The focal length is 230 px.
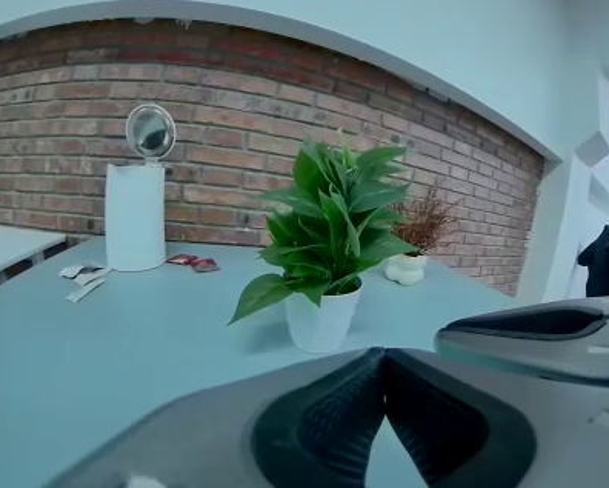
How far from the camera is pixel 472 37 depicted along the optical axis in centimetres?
53.5

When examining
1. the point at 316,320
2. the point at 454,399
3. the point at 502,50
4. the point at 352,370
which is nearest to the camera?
the point at 454,399

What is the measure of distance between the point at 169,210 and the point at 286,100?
18.56 inches

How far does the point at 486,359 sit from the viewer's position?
2.81 inches

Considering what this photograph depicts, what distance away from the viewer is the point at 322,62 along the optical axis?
63.7 centimetres

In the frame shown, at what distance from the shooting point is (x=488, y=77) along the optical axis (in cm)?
58.2

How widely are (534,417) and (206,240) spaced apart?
782mm

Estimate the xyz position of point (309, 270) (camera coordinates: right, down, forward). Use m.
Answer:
(0.005, 0.028, 0.248)

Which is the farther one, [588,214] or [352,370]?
[588,214]

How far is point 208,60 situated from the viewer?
596 millimetres

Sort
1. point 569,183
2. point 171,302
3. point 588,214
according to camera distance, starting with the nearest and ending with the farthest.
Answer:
point 171,302, point 569,183, point 588,214

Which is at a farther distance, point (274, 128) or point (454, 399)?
point (274, 128)

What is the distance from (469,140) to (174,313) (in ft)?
3.716

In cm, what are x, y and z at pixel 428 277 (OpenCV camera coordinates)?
(34.6, 10.1, 59.1)

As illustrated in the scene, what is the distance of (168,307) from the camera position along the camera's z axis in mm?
371

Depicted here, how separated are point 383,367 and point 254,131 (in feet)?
2.370

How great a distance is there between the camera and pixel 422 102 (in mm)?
709

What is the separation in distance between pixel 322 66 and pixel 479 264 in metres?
1.117

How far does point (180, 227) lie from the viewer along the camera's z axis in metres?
0.705

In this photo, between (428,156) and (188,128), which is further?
(428,156)

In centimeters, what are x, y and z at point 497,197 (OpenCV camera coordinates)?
(93.4, -23.6, 86.9)

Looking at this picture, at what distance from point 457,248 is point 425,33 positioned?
884mm

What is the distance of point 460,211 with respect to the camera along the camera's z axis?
2.792 feet
